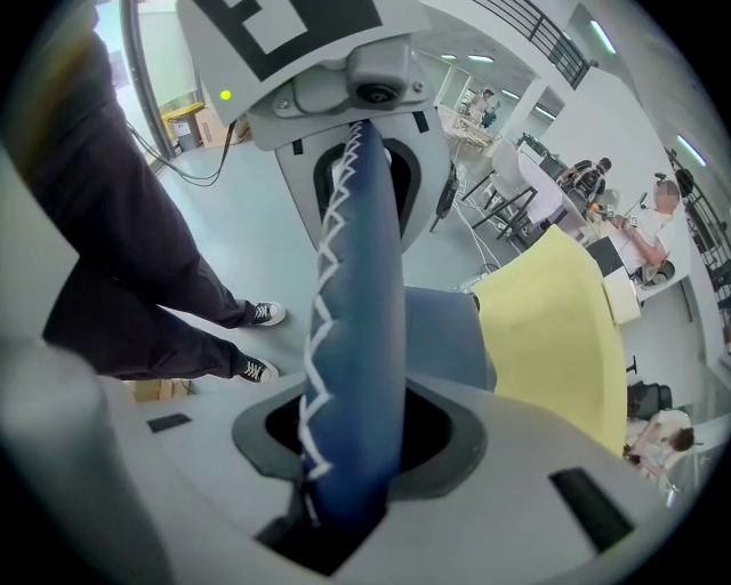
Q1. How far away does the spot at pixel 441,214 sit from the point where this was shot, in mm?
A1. 1035 mm.

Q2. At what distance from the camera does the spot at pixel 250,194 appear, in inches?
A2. 46.9 in.

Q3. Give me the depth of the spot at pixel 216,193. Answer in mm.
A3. 1155 mm.

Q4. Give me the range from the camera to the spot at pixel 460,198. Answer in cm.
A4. 167.5 cm.

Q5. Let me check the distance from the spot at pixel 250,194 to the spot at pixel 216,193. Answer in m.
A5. 0.388 m.

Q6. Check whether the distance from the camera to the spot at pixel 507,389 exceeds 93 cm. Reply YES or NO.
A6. NO.

